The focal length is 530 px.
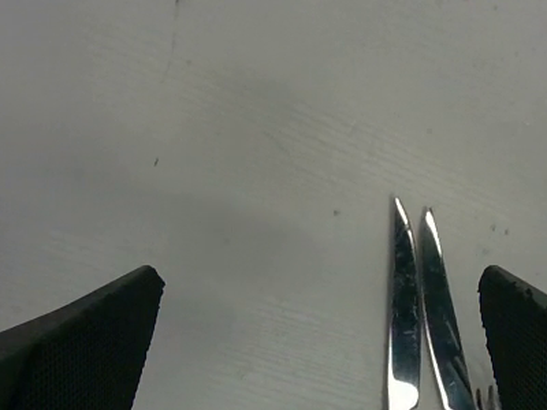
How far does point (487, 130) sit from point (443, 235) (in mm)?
60

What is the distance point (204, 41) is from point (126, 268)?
0.369 feet

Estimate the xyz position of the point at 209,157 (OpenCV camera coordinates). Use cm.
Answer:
(-3.0, -2.2, 26.0)

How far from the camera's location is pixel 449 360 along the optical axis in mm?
275

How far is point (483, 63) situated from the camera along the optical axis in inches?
10.54

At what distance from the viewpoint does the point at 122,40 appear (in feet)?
0.832

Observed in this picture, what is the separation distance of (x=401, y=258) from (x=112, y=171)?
0.146 m

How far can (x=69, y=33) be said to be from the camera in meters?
0.252

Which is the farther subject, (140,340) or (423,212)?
(423,212)

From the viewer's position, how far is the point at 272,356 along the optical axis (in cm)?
26.9

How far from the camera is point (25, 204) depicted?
255 mm

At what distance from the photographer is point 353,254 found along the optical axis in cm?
26.9

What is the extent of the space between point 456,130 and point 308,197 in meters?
0.085

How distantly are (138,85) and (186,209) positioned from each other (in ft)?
0.201

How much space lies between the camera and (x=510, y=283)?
0.385ft

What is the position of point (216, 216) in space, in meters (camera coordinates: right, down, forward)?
(-0.027, 0.006, 0.262)

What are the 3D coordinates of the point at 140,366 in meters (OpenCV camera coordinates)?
(-0.034, 0.042, 0.142)

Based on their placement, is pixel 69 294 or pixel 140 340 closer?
pixel 140 340

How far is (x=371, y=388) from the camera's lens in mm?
274

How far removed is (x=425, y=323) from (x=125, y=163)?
17.0 cm

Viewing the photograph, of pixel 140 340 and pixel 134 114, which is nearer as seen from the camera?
pixel 140 340
